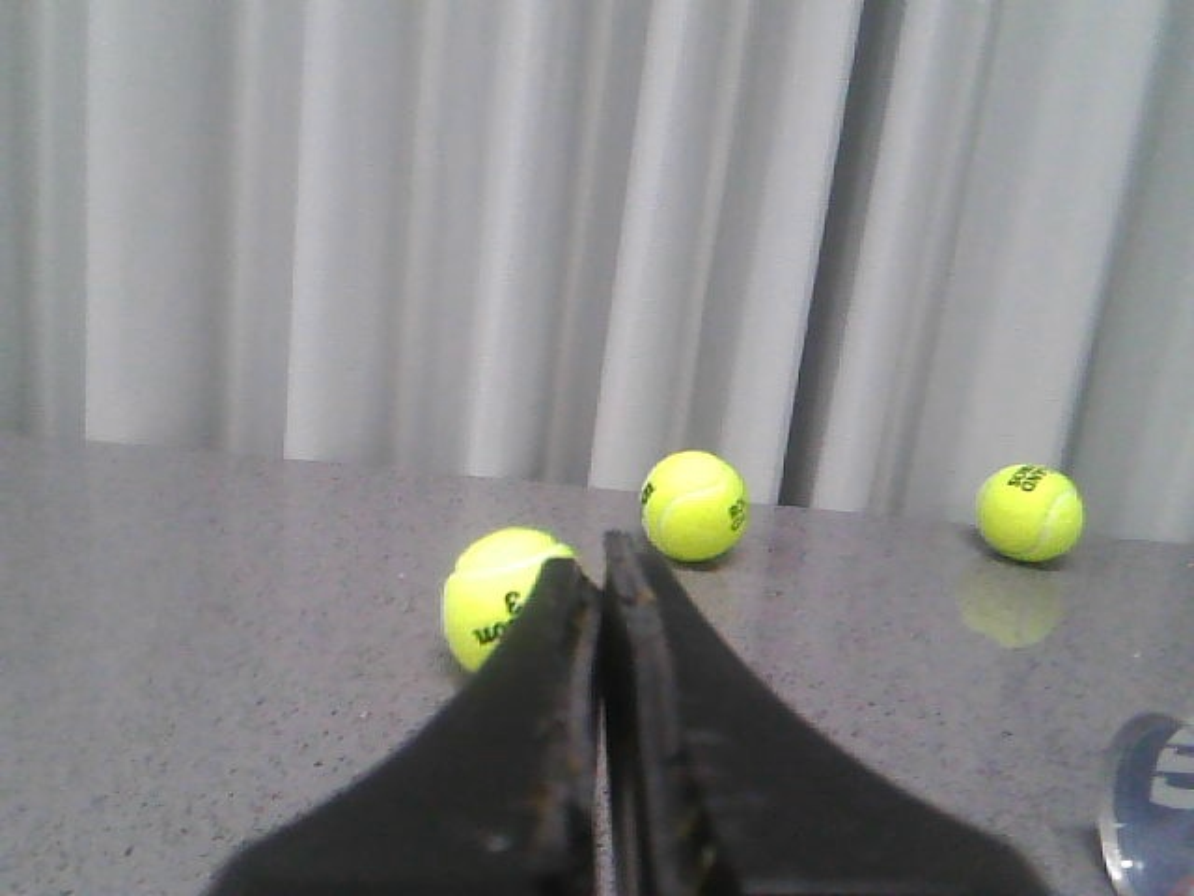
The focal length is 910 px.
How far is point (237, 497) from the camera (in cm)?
61.3
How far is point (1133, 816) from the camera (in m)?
0.340
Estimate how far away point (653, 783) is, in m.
0.081
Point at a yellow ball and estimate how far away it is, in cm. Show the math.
Pixel: (694, 499)
Opposite edges: (694, 450), (694, 560)
Size in the image = 560 - 450 = 110 px
Real size ≈ 6.8 cm
Depth = focal length × real size / size in the image = 910 × 6.8 / 110 = 56.3 cm
